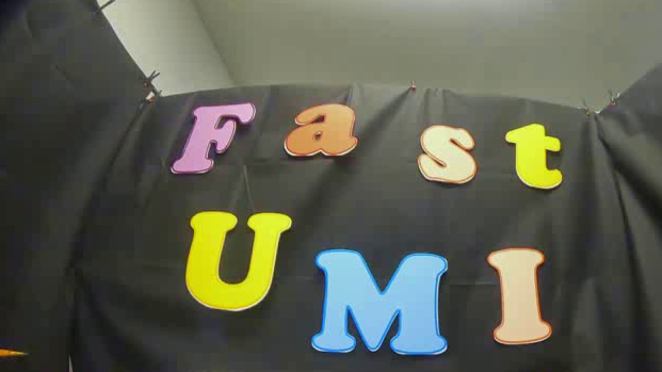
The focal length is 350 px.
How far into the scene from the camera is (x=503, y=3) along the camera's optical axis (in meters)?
1.600

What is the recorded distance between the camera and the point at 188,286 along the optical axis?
3.012 ft

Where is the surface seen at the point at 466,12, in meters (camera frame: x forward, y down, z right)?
(1.760, -1.265, 0.705)

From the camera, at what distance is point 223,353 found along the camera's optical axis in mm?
808

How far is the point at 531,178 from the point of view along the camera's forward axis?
92.2 centimetres

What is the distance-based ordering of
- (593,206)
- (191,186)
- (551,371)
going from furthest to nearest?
(191,186)
(593,206)
(551,371)

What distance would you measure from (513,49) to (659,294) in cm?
193.8

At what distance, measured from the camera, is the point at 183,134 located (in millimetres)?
1187

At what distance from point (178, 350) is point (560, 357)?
3.531 feet

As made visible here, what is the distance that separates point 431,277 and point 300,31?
2174 mm

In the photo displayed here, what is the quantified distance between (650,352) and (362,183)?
96.8 centimetres

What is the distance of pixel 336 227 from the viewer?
93.9 centimetres

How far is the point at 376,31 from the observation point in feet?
6.935

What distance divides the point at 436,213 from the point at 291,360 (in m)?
0.601

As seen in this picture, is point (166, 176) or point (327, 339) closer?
point (327, 339)

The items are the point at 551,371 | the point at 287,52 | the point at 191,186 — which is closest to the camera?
the point at 551,371

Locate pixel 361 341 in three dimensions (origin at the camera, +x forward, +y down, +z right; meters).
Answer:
(0.766, 0.433, 0.060)

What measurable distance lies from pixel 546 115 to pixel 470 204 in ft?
1.771

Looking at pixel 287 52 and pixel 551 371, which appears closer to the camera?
pixel 551 371

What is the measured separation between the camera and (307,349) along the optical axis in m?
0.780

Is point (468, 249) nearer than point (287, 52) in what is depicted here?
Yes

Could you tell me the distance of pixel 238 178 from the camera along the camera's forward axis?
42.36 inches

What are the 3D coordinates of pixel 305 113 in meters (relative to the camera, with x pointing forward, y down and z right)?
(1.177, -0.286, -0.099)
